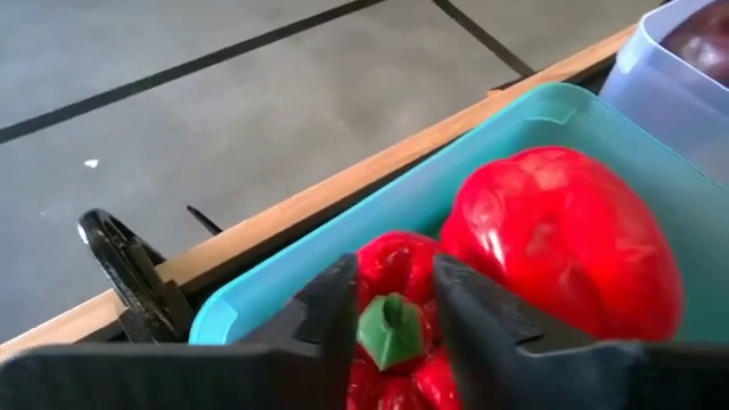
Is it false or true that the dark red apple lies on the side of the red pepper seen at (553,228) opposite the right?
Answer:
false
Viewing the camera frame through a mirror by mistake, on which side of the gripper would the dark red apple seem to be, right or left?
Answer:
left
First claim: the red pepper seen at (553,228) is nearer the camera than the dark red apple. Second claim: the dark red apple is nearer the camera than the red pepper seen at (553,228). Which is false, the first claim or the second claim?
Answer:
the second claim
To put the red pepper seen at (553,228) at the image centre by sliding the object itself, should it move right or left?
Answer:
left
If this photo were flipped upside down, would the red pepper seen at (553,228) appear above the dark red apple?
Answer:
yes
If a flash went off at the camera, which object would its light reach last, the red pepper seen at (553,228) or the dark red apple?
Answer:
the dark red apple
